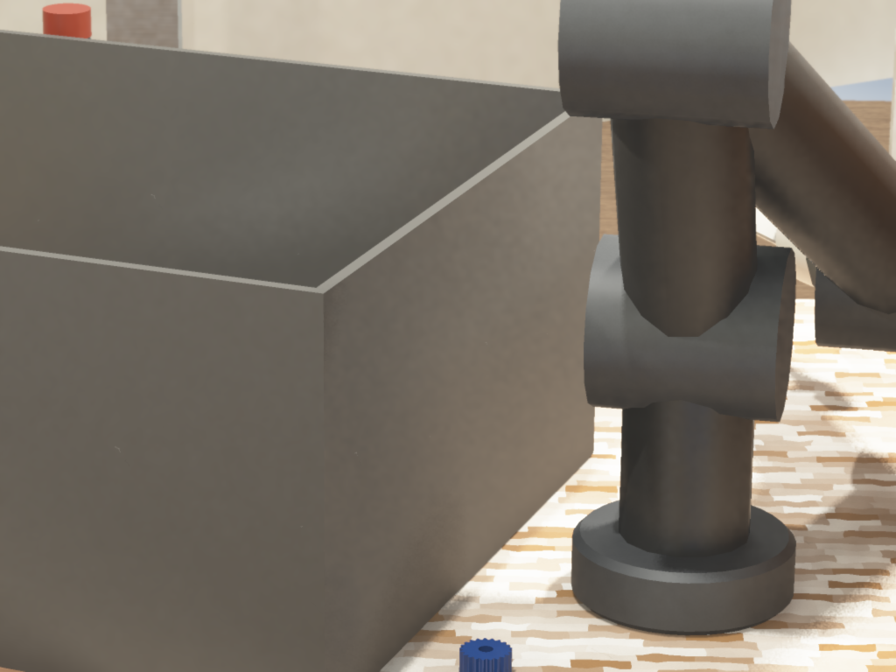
Estimate how far from the lens pixel column 217, row 142 is.
[A] 6.2 feet [B] 3.9 feet
[A] 6.2 feet
What distance separates pixel column 598, row 63 from the camera?
[A] 1.1 feet [B] 4.8 feet [C] 2.3 feet [D] 0.5 feet
[B] 4.8 feet
what is distance of pixel column 353, row 591 to the camera
[A] 5.0 feet [B] 22.3 feet [C] 10.6 feet
[A] 5.0 feet
